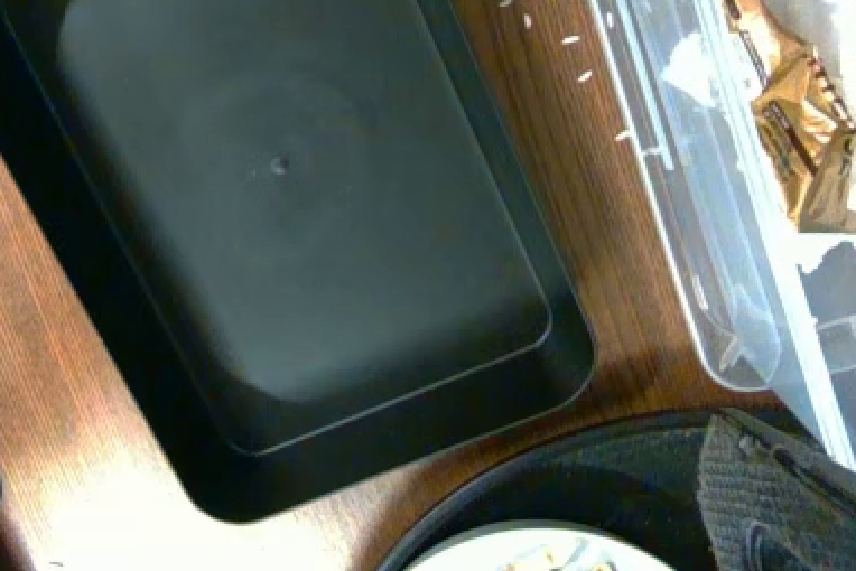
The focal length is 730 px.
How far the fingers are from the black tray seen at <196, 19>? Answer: 25.4 cm
